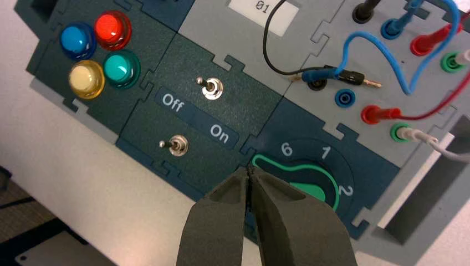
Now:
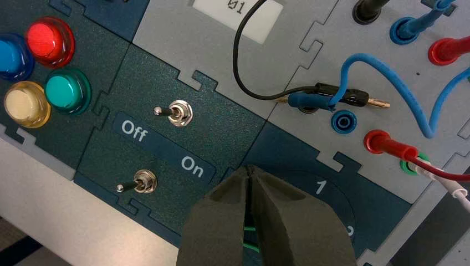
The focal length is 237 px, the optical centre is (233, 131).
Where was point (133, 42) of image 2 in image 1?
[178, 32]
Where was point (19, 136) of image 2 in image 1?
[74, 105]
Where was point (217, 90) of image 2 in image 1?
[244, 71]
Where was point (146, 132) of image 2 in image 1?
[183, 104]
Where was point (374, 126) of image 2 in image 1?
[369, 102]
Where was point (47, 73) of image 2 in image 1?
[106, 54]
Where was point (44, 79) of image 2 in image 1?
[103, 59]
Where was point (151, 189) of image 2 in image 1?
[183, 152]
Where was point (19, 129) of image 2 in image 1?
[75, 99]
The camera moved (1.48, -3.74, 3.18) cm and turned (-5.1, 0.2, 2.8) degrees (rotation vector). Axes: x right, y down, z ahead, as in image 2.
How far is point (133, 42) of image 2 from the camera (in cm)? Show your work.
Same point in image 1: (178, 32)
Lens distortion: small
Corrected for the turn = (178, 32) rotated by (5.1, -0.2, -2.8) degrees = (169, 9)
Shift in x = 169 - 133 = 36 px
Pixels from centre = 169 - 233 = -64 px
Depth = (focal length · move right - pixels from centre · move ahead) / shift = (237 · 1.48 - (-64) · 3.18) / 36 = (350.76 - (-203.52)) / 36 = 554.28 / 36 = 15.4 cm
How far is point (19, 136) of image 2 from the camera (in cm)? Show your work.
Same point in image 1: (74, 105)
Lens distortion: small
Corrected for the turn = (74, 105) rotated by (5.1, -0.2, -2.8) degrees = (69, 91)
Shift in x = 69 - 19 = 50 px
Pixels from centre = 69 - 233 = -164 px
Depth = (focal length · move right - pixels from centre · move ahead) / shift = (237 · 1.48 - (-164) · 3.18) / 50 = (350.76 - (-521.52)) / 50 = 872.28 / 50 = 17.4 cm
